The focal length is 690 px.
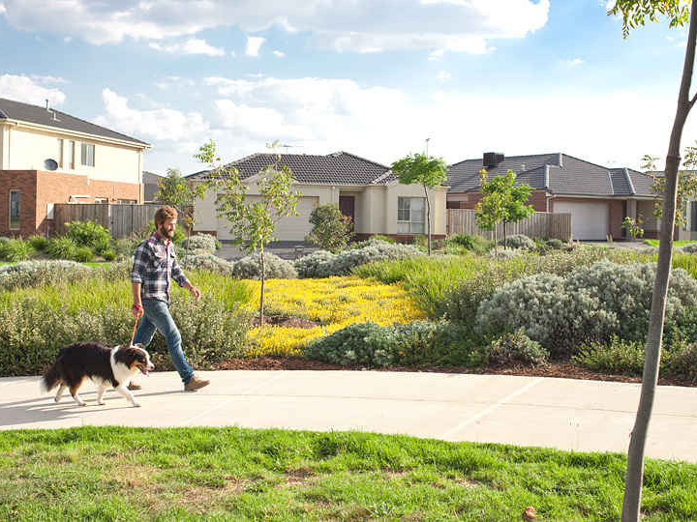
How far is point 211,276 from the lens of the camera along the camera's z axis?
489 inches

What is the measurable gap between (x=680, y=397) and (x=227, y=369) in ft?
15.8

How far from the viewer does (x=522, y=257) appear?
478 inches

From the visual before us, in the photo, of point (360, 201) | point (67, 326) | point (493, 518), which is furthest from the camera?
point (360, 201)

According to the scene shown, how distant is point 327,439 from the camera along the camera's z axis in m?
5.05

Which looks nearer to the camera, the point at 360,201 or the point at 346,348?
the point at 346,348

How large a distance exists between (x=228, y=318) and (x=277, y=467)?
4.42 m

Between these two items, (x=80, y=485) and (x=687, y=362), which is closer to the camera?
(x=80, y=485)

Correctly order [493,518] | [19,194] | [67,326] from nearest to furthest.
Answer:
[493,518] < [67,326] < [19,194]

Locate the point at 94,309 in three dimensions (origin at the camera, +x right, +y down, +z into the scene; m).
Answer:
(-3.30, 0.63, 8.97)

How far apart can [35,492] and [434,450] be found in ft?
8.35

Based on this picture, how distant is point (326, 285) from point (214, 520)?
38.3 ft

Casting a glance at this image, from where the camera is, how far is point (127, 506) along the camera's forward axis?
397 cm

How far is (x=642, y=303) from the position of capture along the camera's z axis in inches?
332

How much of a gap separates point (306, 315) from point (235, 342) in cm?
293

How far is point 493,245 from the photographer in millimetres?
27896

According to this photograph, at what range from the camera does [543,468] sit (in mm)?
4398

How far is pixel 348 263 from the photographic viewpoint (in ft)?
60.1

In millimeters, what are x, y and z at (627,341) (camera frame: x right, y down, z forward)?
(3223, 933, 7910)

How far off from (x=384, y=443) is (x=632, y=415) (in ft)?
7.03

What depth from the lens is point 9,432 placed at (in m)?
5.53

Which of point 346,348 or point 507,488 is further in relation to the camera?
point 346,348

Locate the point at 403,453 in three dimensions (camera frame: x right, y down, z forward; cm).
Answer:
(37, 131, 468)
